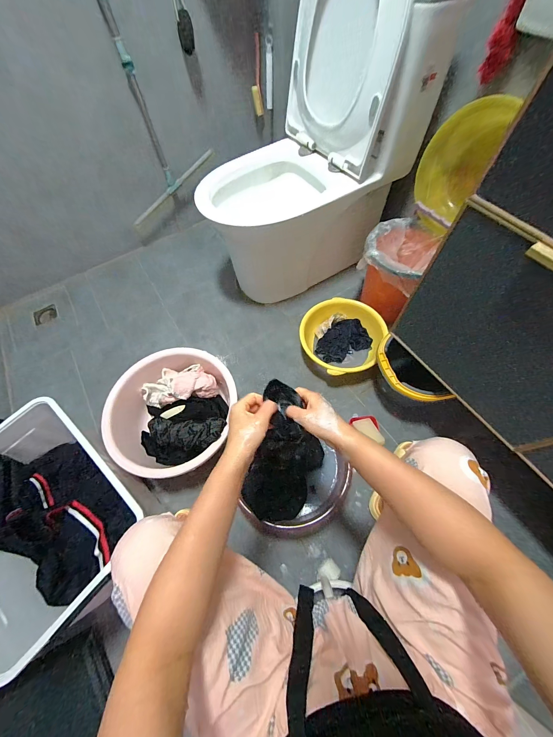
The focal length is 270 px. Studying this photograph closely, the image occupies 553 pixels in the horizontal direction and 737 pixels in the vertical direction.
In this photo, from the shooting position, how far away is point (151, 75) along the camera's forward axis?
867 millimetres

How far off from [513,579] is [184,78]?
147.2cm

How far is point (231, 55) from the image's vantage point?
0.918m

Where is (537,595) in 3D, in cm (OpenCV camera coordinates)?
(23.8, 20.7, 24.4)

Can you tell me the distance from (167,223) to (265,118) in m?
0.601

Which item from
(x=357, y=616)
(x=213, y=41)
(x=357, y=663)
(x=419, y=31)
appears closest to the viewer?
(x=357, y=663)

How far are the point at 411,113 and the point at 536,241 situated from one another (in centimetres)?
57.5

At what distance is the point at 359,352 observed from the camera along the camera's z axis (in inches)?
38.26

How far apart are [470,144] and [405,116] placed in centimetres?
19.1

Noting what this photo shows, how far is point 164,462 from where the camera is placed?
0.762 metres

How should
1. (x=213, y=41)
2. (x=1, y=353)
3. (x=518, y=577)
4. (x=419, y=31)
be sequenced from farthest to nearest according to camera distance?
(x=1, y=353), (x=213, y=41), (x=419, y=31), (x=518, y=577)

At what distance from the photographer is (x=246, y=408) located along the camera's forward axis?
416 mm

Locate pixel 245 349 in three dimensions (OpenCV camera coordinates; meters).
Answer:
(-0.117, -0.073, 1.022)

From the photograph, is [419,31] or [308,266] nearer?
[419,31]

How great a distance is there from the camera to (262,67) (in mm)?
937

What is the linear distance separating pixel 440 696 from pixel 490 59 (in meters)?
1.170

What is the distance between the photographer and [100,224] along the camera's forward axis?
116.0cm

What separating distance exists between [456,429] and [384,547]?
20.22 inches

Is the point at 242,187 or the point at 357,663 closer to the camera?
the point at 357,663

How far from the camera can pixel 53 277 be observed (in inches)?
46.63

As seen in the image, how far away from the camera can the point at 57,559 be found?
2.059 ft

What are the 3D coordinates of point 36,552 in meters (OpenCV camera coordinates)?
(-0.557, 0.427, 0.619)

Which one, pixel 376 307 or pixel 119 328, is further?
pixel 119 328
